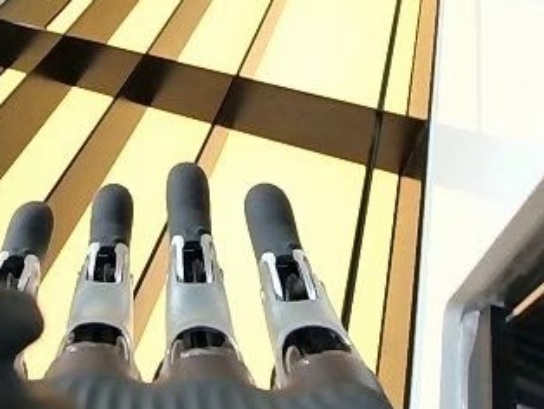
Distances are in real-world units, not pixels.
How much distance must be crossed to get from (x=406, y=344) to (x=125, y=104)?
0.527 meters

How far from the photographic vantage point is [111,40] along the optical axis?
904 millimetres

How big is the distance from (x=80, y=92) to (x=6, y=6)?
232 mm

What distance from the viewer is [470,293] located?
1.807ft

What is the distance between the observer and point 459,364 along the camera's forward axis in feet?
1.790

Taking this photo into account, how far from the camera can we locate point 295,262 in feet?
0.418

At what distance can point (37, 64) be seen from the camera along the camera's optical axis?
35.25 inches

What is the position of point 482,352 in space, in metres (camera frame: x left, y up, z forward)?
(-0.159, -0.112, 0.525)

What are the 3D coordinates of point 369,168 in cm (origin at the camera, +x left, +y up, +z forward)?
(-13.7, 5.6, 85.1)

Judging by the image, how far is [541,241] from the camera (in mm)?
458

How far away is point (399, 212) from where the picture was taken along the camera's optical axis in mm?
799

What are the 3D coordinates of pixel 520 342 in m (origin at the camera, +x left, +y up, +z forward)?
(-0.187, -0.102, 0.525)

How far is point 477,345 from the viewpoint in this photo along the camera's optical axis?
53.6cm

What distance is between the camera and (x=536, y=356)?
0.522 m
